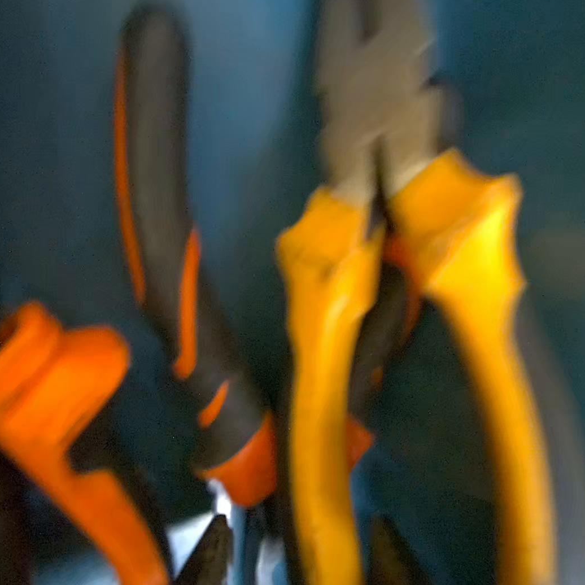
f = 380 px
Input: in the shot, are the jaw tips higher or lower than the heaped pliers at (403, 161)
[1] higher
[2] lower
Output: [2] lower
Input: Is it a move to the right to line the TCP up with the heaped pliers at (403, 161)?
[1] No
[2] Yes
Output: [2] Yes
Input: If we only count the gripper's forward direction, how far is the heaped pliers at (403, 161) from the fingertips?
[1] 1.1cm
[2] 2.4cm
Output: [1] 1.1cm
